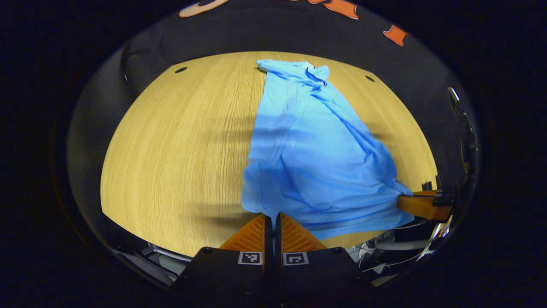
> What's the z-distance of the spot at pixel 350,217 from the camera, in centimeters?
15.6cm
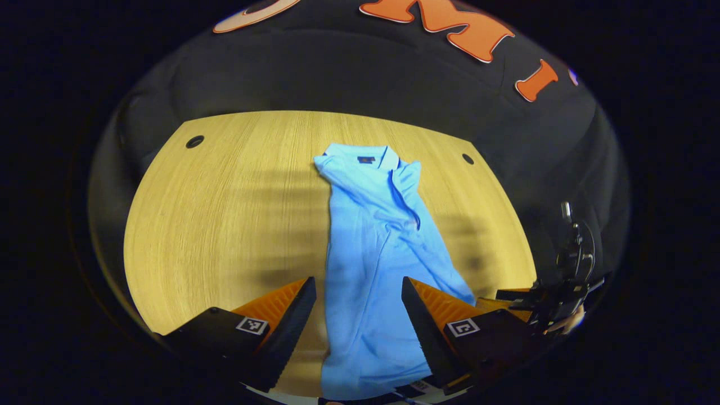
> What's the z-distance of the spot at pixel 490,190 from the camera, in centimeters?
48.8cm
